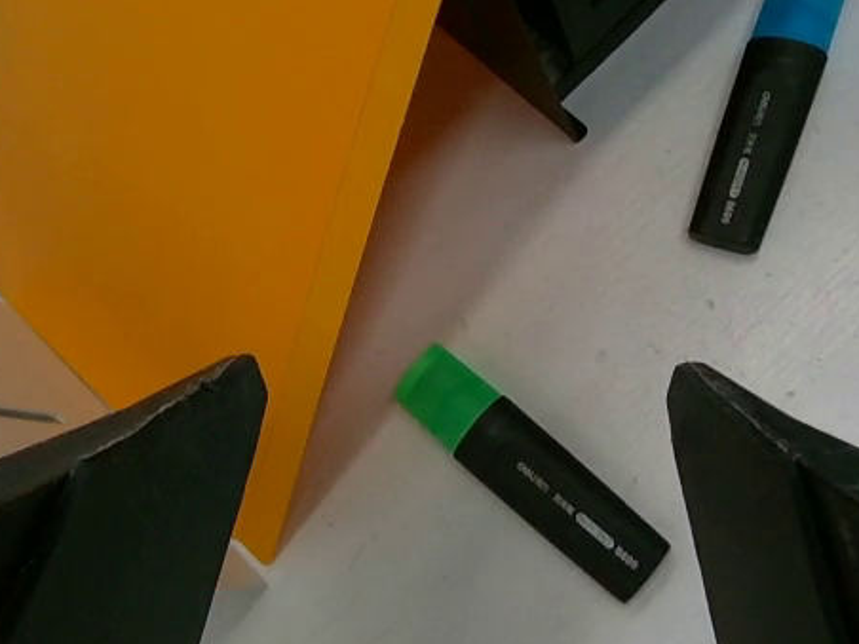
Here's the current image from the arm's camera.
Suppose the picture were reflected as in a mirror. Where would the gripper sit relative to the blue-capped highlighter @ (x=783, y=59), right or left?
right

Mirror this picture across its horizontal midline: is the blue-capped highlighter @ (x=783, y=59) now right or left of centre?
right

